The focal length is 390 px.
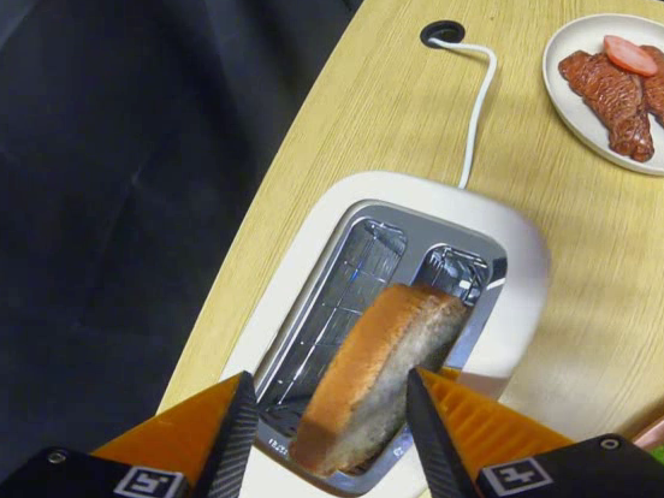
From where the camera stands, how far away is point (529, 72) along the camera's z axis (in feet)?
1.093

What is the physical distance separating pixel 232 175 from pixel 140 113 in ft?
0.863

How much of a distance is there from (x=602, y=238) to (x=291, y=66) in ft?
2.544

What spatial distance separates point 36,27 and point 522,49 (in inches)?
26.74

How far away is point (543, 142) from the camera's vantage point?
0.312 m

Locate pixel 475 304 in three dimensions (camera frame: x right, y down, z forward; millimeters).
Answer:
(58, 27, 152)

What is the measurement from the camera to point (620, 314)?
24.4 cm

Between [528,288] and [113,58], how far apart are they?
697 mm

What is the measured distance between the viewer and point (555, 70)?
11.99 inches

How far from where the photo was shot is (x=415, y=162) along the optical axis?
0.374 metres

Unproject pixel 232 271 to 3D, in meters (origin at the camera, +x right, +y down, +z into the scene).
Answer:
(-0.116, 0.031, 0.453)

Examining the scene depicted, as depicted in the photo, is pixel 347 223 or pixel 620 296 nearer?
pixel 347 223

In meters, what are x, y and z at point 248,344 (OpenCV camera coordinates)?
(-0.045, 0.060, 0.206)

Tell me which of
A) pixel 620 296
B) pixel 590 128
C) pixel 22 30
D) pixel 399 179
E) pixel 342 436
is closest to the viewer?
pixel 342 436

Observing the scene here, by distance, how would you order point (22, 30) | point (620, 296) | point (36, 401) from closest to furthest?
point (620, 296) < point (22, 30) < point (36, 401)

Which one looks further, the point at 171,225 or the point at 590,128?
the point at 171,225

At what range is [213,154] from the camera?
75.9 cm

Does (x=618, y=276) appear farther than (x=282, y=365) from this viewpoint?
Yes

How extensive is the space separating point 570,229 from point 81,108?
678 mm

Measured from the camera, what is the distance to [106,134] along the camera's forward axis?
55.5cm

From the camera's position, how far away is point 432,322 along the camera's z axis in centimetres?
14.4

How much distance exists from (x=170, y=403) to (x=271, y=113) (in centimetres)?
69.2

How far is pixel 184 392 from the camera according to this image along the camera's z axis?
432mm
